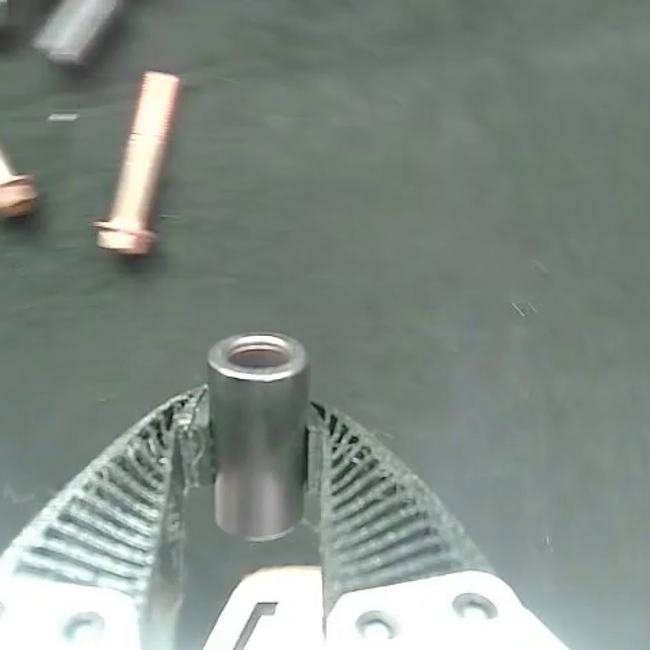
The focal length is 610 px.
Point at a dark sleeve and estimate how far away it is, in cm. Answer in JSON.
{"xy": [259, 459], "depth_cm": 11.8}
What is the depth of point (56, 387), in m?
0.275
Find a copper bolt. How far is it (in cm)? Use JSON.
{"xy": [138, 160], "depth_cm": 26.7}
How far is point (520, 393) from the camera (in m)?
0.254
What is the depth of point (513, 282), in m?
0.255
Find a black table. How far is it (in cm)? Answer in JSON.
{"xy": [489, 245], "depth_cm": 25.6}
